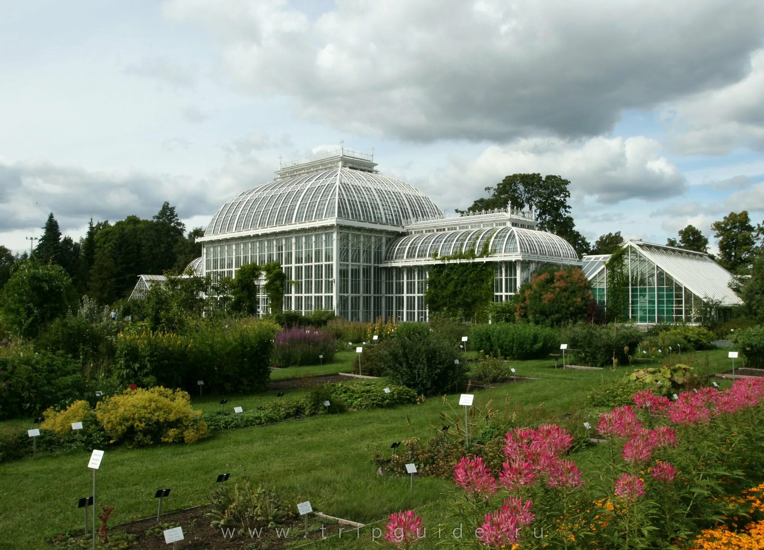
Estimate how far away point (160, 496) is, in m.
5.078
